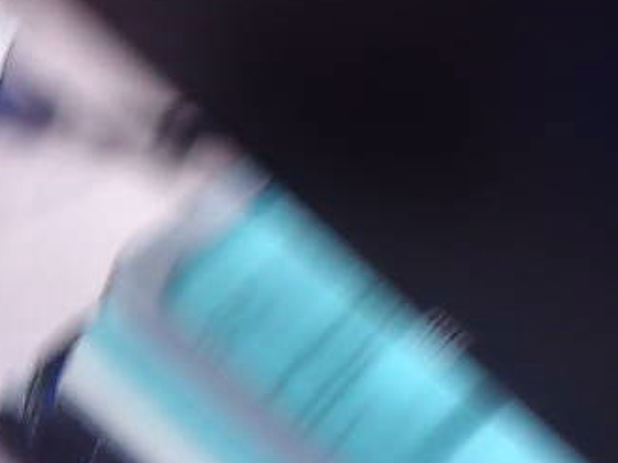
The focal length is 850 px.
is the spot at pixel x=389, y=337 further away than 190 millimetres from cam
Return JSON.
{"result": true}
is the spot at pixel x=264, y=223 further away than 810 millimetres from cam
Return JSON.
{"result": false}
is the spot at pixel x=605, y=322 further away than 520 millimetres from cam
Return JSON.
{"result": false}
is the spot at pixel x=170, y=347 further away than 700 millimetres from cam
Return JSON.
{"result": false}
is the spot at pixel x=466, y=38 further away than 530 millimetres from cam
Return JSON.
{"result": false}
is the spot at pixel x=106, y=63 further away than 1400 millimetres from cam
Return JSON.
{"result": false}
